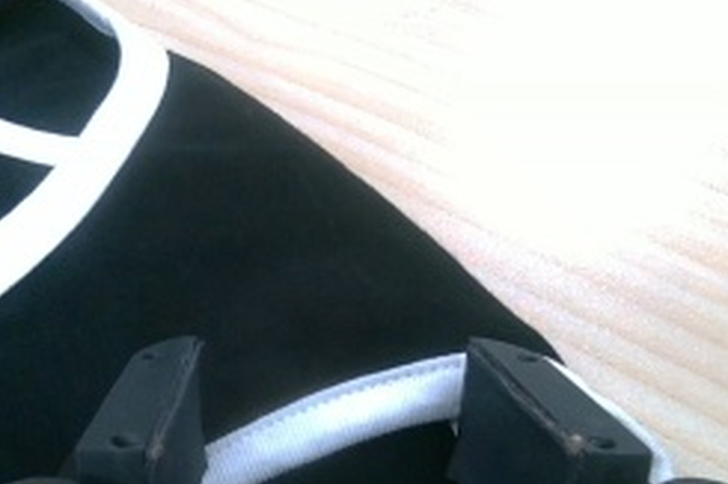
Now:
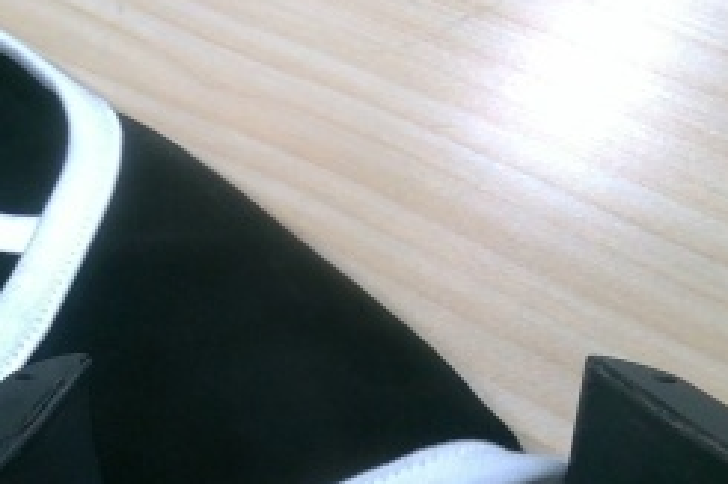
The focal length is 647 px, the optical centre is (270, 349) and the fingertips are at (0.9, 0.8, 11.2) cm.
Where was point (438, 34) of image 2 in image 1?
[467, 4]
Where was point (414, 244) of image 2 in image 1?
[433, 167]
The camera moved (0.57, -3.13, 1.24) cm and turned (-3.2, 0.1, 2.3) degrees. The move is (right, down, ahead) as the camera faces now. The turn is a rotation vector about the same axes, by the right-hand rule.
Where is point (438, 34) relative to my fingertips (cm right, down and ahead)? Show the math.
Same point in image 1: (467, 4)
Lens distortion: small
Without the rotation = (467, 4) rotated by (3.2, -0.1, -2.3) degrees = (457, -52)
Parallax in y = -52 - 34 = -86 px
Pixels from centre = -52 - 349 = -401 px
Depth = (focal length * move down - pixels from centre * move ahead) / parallax = (647 * (-3.13) - (-401) * 1.24) / (-86) = (-2025.11 - (-497.24)) / (-86) = -1527.87 / (-86) = 17.8 cm
Right of the camera = (x - centre x) * depth / focal length = (438 - 270) * 17.8 / 647 = 4.6 cm
Down from the camera = (y - centre y) * depth / focal length = (34 - 349) * 17.8 / 647 = -8.7 cm
From the fingertips = (right, down, depth) - fingertips = (4.6, -8.7, 17.8) - (0.9, 0.8, 11.2) = (3.7, -9.5, 6.6) cm
Is that point where the fingertips would close? no
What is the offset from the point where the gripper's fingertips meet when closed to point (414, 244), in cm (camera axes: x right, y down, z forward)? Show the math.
Same point in image 1: (433, 167)
Lens distortion: small
Without the rotation = (433, 167) rotated by (3.2, -0.1, -2.3) degrees = (426, 121)
Parallax in y = 121 - 244 = -123 px
Pixels from centre = 121 - 349 = -228 px
Depth = (focal length * move down - pixels from centre * move ahead) / parallax = (647 * (-3.13) - (-228) * 1.24) / (-123) = (-2025.11 - (-282.72)) / (-123) = -1742.39 / (-123) = 14.2 cm
Right of the camera = (x - centre x) * depth / focal length = (414 - 270) * 14.2 / 647 = 3.2 cm
Down from the camera = (y - centre y) * depth / focal length = (244 - 349) * 14.2 / 647 = -2.3 cm
From the fingertips = (right, down, depth) - fingertips = (3.2, -2.3, 14.2) - (0.9, 0.8, 11.2) = (2.3, -3.1, 3.0) cm
Is that point where the fingertips would close? no
